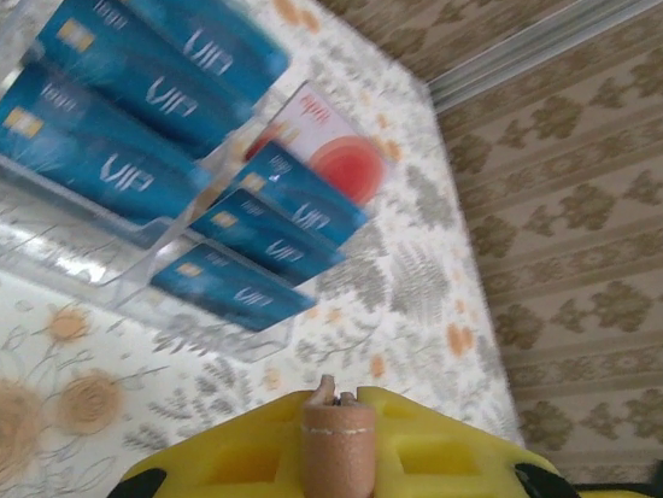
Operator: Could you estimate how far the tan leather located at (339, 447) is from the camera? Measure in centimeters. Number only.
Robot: 6.0
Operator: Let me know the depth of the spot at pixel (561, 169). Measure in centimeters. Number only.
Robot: 67.7
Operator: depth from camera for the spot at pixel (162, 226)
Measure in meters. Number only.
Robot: 0.224
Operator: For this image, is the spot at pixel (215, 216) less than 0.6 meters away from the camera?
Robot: yes
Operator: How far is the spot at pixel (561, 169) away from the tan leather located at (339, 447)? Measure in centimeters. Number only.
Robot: 71.5
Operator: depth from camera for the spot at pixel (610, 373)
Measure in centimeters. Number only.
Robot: 61.9
